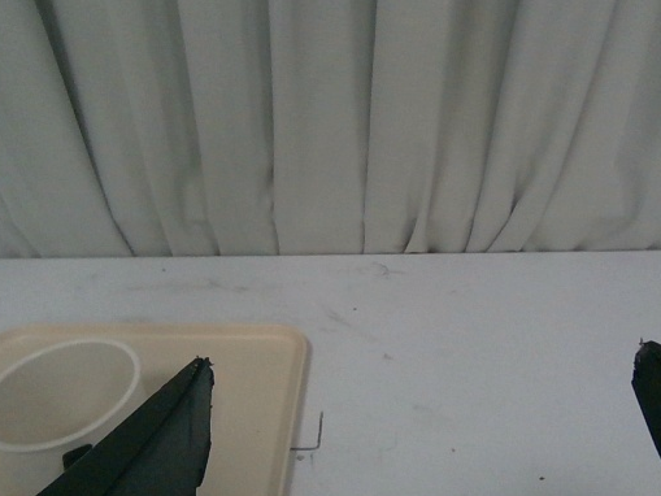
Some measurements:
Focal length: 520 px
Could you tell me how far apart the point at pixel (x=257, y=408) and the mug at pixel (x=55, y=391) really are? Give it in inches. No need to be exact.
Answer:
My estimate is 6 inches.
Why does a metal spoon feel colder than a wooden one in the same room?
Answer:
Metal conducts heat away from your hand faster than wood does.
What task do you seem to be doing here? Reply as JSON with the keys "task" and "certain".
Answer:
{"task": "picking up or placing a cup at a tray", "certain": false}
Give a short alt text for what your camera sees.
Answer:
White cup and beige tray on a white table
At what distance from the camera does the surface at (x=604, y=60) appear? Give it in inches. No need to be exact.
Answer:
19 inches from the camera.
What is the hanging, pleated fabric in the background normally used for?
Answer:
Screening off a space or covering windows
